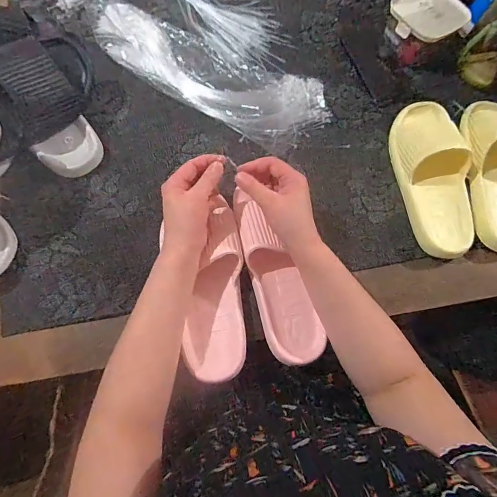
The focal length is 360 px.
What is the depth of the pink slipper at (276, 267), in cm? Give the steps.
Opposite edges: (234, 191), (311, 362)
Actual size across the line of sight ≈ 25.3 cm
Size in the image = sqrt((311 - 234)^2 + (362 - 191)^2) = 188 px
Distance from the camera = focal length * actual size / size in the image = 360 * 25.3 / 188 = 48.4 cm
